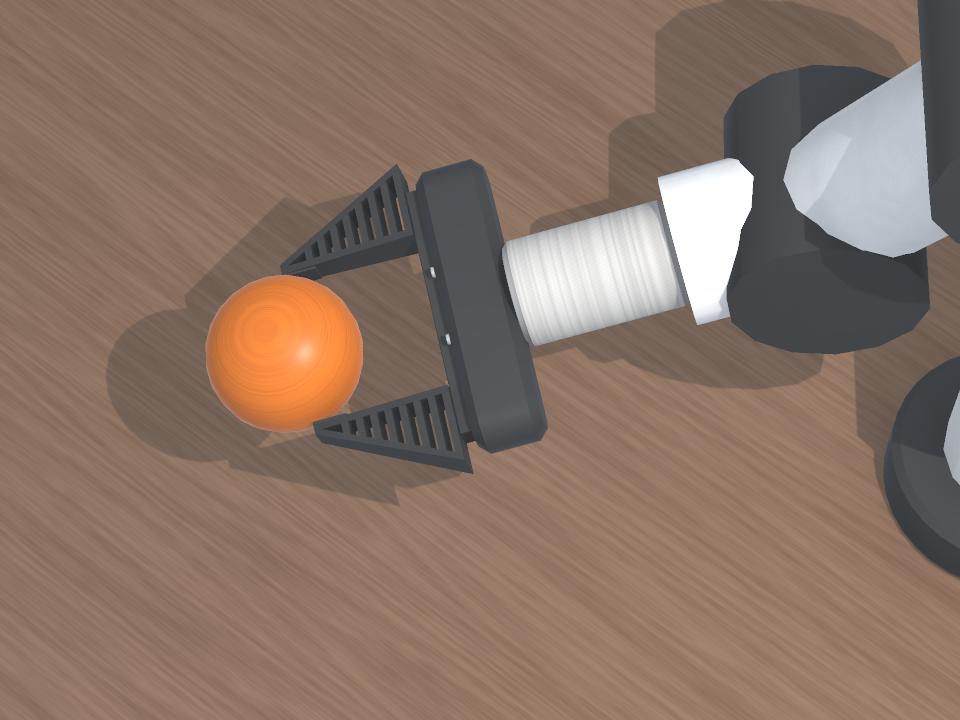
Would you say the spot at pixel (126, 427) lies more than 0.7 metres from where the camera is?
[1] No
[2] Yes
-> [2] Yes
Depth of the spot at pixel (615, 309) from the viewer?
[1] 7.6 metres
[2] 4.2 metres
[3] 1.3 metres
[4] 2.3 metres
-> [3] 1.3 metres
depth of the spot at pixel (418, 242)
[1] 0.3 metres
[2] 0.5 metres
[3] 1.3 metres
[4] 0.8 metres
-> [3] 1.3 metres
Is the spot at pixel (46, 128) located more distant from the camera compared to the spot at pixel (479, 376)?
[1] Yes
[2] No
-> [1] Yes
